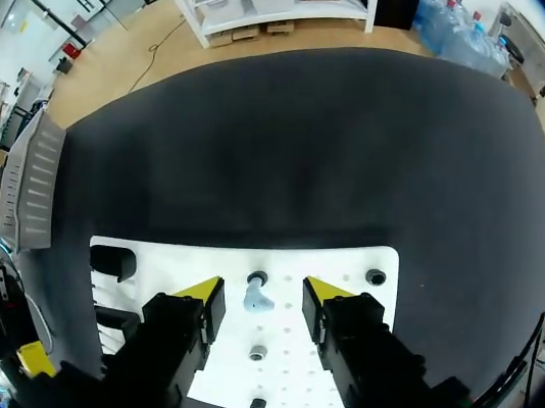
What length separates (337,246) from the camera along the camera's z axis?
146mm

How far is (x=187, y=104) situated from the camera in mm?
189

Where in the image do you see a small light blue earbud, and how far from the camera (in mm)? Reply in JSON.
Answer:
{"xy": [255, 297], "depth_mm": 112}

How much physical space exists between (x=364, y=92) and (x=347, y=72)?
0.089ft

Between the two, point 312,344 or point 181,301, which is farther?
point 312,344

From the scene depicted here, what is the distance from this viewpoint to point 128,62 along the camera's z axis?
55.01 inches

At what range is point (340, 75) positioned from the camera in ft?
0.548

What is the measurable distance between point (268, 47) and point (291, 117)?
131.2cm

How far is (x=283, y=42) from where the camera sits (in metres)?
1.094

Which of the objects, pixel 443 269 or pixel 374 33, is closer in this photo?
pixel 443 269

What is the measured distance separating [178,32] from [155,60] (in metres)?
0.377

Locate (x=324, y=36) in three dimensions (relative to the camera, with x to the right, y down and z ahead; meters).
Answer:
(0.334, -1.084, 1.054)

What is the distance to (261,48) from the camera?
111.1 centimetres

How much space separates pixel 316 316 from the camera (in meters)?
0.083

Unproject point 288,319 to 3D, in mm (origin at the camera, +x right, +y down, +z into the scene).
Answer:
(11, 81, 136)

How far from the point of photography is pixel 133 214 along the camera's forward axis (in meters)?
0.179

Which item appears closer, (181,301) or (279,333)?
(181,301)

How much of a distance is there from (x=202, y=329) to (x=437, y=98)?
257mm
